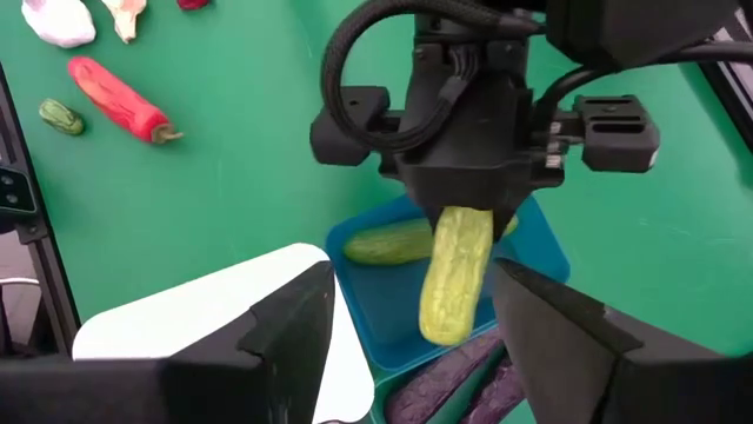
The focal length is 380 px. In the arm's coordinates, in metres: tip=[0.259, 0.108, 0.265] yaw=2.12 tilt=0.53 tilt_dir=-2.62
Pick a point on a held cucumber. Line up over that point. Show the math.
Held cucumber: pixel (457, 277)
Going straight down, the gripper lands at: (381, 277)
Error right in the picture ≈ 0.033 m
Error up in the picture ≈ 0.000 m
Picture right, in the arm's axes = (cos(yaw), sin(yaw)) = (cos(2.12), sin(2.12)) = (-0.522, 0.853)
Picture up, in the arm's axes = (-sin(yaw), cos(yaw)) = (-0.853, -0.522)
Move = error right × picture right + error up × picture up = 0.033 × (-0.522, 0.853) + 0.000 × (-0.853, -0.522) = (-0.017, 0.028) m
Goal = tip + move = (0.259, 0.108) + (-0.017, 0.028) = (0.242, 0.136) m
Distance to move = √((-0.017)² + 0.028²) = 0.033 m
Lined up already (within 0.02 m)? 0.033 ≥ 0.02, so no
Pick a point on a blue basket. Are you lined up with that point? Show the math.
Blue basket: pixel (366, 299)
Going straight down, the gripper lands at: (381, 277)
Error right in the picture ≈ -0.015 m
Error up in the picture ≈ -0.021 m
Picture right, in the arm's axes = (cos(yaw), sin(yaw)) = (cos(2.12), sin(2.12)) = (-0.522, 0.853)
Picture up, in the arm's axes = (-sin(yaw), cos(yaw)) = (-0.853, -0.522)
Move = error right × picture right + error up × picture up = -0.015 × (-0.522, 0.853) + (-0.021) × (-0.853, -0.522) = (0.026, -0.002) m
Goal = tip + move = (0.259, 0.108) + (0.026, -0.002) = (0.285, 0.106) m
Distance to move = √(0.026² + (-0.002)²) = 0.026 m
Lined up (within 0.02 m)? 0.026 ≥ 0.02, so no
